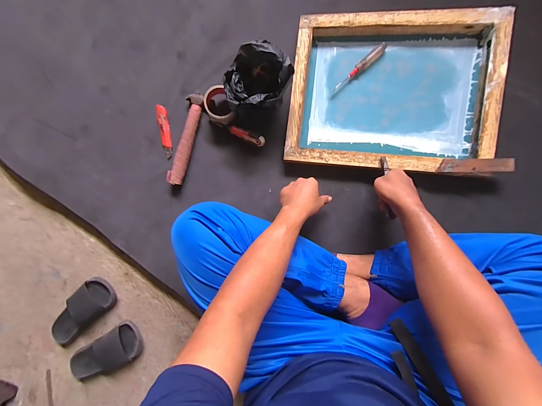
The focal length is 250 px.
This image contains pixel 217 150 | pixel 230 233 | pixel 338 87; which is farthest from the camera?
pixel 217 150

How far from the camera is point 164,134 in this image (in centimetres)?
72.9

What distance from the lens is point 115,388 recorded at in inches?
29.79

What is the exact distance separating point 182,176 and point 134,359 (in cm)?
57.2

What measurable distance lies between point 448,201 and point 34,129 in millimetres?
1216

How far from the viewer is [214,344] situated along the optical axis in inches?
12.81

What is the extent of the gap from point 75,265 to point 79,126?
45.1 cm

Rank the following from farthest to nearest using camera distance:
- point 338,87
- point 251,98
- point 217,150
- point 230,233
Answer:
1. point 217,150
2. point 338,87
3. point 251,98
4. point 230,233

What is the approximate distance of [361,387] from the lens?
36.3cm

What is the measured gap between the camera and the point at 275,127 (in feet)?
2.172

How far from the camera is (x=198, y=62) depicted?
719mm

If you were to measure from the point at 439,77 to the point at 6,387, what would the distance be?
157.4cm

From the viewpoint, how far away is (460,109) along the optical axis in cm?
59.5

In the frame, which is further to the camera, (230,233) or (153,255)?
(153,255)

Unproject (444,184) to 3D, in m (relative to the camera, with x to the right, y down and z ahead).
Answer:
(0.419, -0.043, 0.597)

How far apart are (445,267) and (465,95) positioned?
0.463 meters

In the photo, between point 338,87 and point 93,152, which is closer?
point 338,87

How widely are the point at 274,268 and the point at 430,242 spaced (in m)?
0.259

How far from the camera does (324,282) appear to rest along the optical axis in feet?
1.738

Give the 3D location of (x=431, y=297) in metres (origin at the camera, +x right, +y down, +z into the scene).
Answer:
(0.243, 0.143, 0.375)

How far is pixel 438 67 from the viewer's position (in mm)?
597

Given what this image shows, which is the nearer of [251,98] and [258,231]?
[258,231]

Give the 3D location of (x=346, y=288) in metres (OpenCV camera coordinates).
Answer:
(0.163, 0.186, 0.537)
